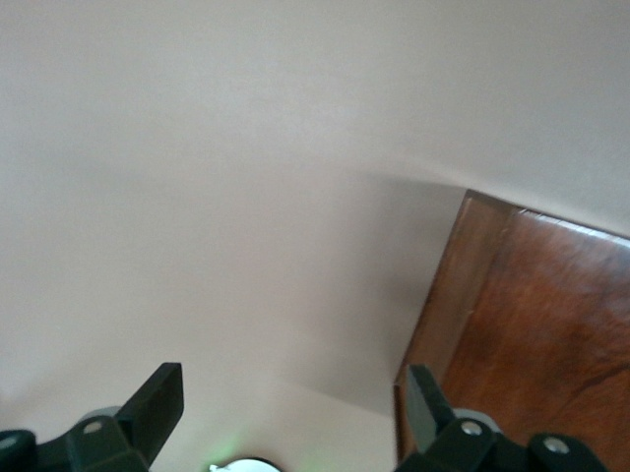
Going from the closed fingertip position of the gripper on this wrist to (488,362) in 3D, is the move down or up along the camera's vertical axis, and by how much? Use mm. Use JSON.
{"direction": "down", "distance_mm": 63}

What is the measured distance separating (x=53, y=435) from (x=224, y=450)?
1.247ft

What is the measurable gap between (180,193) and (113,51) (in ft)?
0.813

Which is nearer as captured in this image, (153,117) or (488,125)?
(488,125)

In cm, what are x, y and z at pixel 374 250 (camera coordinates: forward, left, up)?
(60.2, -8.9, -1.6)

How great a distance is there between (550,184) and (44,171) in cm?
83.0

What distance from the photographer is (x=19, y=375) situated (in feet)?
2.542

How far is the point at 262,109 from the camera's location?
588 mm

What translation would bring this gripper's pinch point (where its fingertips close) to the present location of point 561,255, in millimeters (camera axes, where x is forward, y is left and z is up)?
(194, -240, 48)

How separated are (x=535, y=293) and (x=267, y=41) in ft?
1.620

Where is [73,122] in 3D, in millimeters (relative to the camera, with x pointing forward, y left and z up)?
(645, 418, 201)

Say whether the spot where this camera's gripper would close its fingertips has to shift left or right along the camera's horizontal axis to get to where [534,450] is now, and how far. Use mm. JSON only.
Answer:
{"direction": "right", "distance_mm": 68}

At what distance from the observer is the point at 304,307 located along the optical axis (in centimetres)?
64.1

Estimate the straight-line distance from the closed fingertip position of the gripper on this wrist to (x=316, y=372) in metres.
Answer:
0.525

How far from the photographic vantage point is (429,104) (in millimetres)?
546

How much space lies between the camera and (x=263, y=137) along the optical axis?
0.596 metres

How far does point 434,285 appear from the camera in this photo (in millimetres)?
581

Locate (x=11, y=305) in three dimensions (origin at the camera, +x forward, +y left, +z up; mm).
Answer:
(744, 603, -128)

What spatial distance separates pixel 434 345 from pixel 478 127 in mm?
312

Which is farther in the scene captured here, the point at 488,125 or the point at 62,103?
the point at 62,103

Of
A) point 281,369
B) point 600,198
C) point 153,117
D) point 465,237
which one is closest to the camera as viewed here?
point 465,237

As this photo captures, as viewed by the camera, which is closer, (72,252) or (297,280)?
(297,280)

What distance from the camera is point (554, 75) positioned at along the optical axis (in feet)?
1.684

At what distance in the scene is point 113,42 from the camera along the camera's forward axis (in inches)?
23.86

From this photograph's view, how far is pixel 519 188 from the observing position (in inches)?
21.57

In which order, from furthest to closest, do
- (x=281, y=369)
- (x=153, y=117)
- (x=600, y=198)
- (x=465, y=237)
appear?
(x=281, y=369), (x=153, y=117), (x=600, y=198), (x=465, y=237)

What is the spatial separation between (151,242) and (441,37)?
22.14 inches
